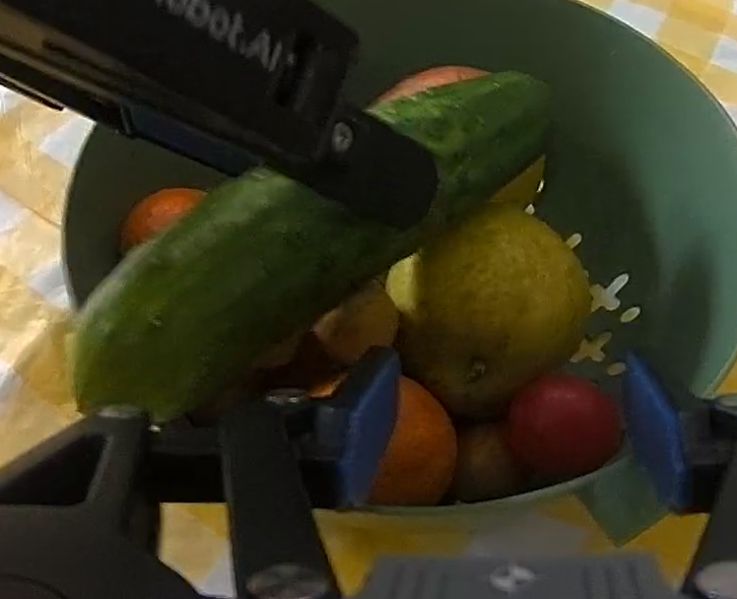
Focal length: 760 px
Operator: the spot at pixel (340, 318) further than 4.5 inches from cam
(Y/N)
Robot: Y
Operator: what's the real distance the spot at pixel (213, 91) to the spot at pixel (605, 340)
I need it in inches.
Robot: 8 inches
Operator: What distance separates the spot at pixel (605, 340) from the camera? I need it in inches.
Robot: 10 inches
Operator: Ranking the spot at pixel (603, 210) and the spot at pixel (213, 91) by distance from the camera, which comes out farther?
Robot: the spot at pixel (603, 210)
